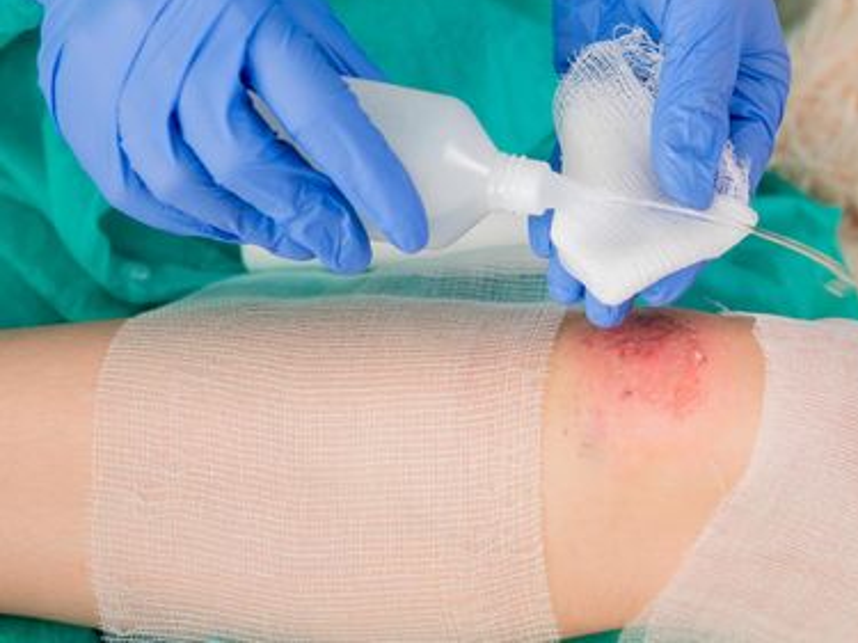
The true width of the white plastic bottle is 49 millimetres.
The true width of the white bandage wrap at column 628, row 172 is 80 millimetres.
